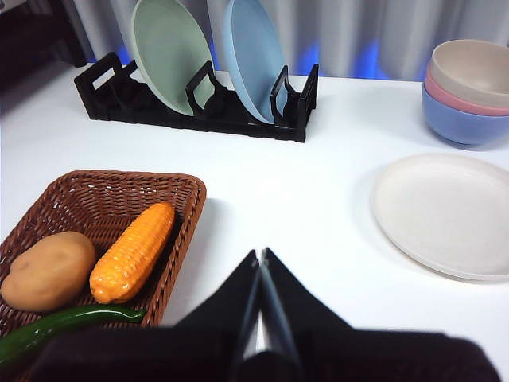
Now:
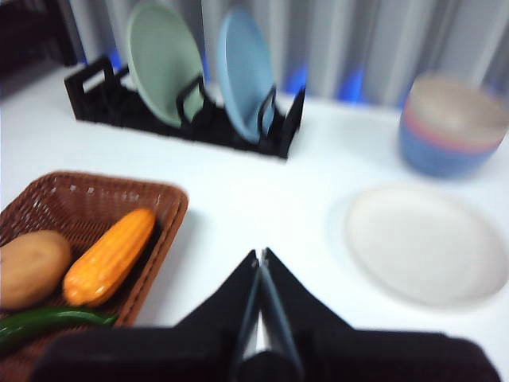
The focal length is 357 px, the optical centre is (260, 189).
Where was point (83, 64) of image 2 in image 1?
[92, 63]
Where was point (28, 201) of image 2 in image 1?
[48, 204]
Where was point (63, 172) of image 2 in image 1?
[79, 172]
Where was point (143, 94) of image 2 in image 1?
[152, 86]
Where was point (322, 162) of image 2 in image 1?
[341, 141]
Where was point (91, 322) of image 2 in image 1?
[120, 319]
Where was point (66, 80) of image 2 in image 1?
[76, 81]
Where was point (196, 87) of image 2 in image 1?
[206, 74]
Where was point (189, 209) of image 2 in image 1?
[208, 198]
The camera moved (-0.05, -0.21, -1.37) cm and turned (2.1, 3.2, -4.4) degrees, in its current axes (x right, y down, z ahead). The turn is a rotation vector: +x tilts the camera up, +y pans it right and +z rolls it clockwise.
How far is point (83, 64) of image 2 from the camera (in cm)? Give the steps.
Same point in image 1: (92, 63)
Lens distortion: small
With the camera's turn undone = (92, 63) rotated by (-2.1, -3.2, 4.4) degrees = (79, 61)
Parallax in x = 79 - 83 = -4 px, too small to triangulate
Estimated depth: about 87.9 cm
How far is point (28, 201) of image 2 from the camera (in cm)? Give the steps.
Same point in image 1: (48, 204)
Lens distortion: small
With the camera's turn undone = (48, 204) rotated by (-2.1, -3.2, 4.4) degrees = (19, 200)
Parallax in x = 19 - 28 = -9 px, too small to triangulate
Estimated depth: about 41.3 cm
